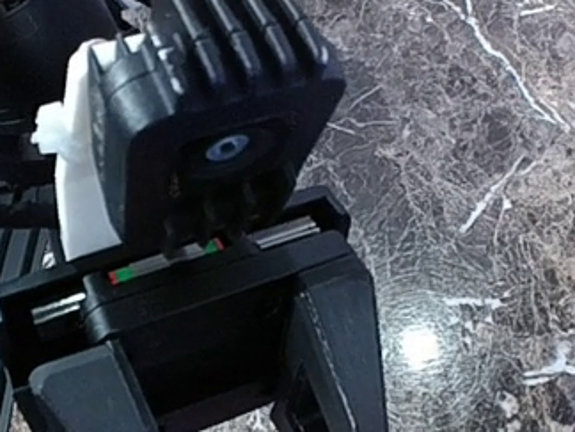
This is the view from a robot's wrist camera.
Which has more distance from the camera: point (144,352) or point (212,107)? point (144,352)
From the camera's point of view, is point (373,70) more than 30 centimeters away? yes
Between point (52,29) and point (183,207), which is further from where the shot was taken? point (52,29)
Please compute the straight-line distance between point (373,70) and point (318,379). 41.8 centimeters
